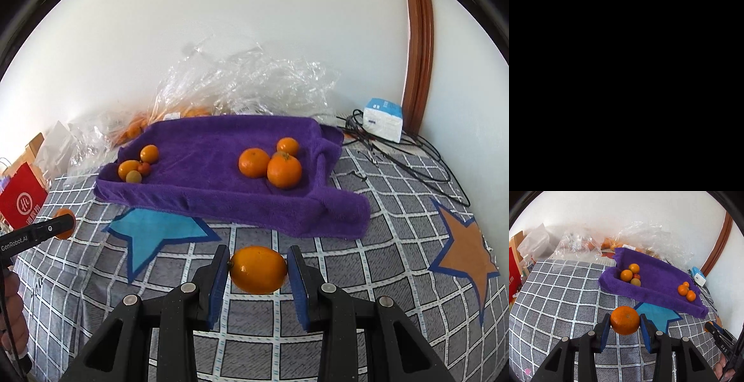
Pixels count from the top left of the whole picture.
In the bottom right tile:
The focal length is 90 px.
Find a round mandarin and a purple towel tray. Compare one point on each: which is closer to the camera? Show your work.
Round mandarin: at (625, 323), depth ≈ 10.0 cm
Purple towel tray: at (655, 280), depth ≈ 28.8 cm
Depths: 10.0 < 28.8
Answer: round mandarin
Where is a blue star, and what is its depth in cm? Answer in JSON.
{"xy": [657, 317], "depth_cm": 20.2}
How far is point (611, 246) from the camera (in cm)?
35.2
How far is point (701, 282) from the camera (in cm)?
40.4
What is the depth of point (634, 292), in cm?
20.1
